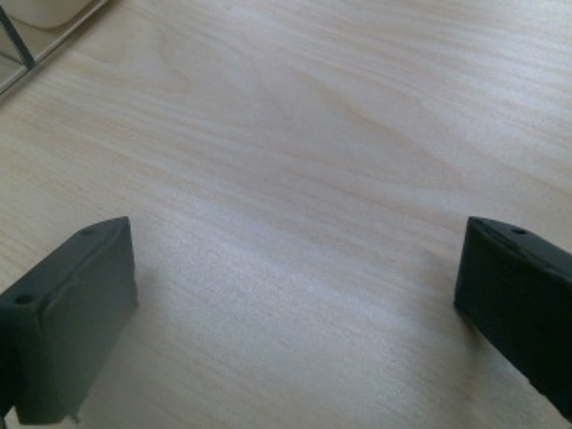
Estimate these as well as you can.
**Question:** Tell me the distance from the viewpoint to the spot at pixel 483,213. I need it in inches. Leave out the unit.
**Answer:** 5.1

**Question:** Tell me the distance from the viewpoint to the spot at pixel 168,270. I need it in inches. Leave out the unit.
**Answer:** 4.7

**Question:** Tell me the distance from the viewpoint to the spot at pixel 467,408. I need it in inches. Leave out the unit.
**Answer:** 3.5

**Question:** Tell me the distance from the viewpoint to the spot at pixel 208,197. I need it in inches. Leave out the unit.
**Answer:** 5.1

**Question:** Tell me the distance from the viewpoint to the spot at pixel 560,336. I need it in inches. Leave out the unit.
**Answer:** 2.7

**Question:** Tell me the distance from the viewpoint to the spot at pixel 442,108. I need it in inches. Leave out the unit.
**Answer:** 6.0

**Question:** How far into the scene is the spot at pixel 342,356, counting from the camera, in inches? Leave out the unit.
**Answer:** 4.3

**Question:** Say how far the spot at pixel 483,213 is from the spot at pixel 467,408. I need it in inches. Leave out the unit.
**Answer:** 2.6

